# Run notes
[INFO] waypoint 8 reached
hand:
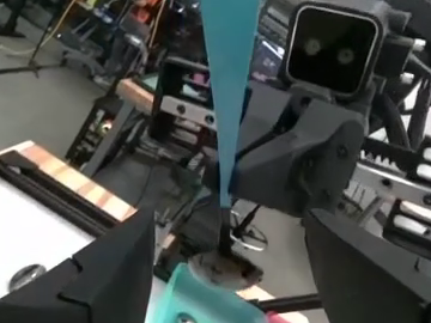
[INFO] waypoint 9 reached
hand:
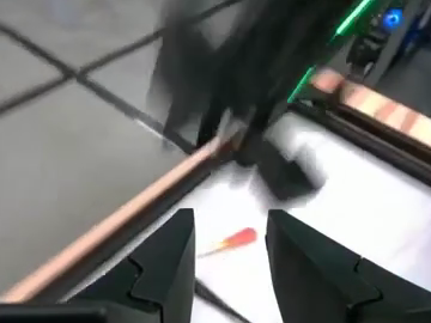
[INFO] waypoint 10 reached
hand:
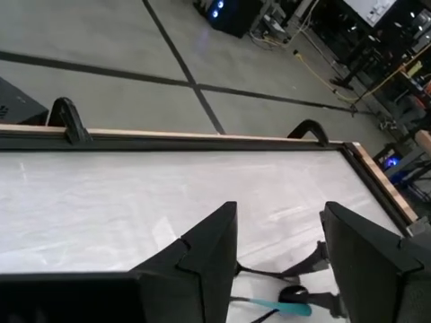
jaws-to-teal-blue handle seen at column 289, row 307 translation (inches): 1.5 to the right, 10.4 down and 8.2 forward
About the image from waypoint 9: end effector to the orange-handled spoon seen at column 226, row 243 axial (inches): 12.2
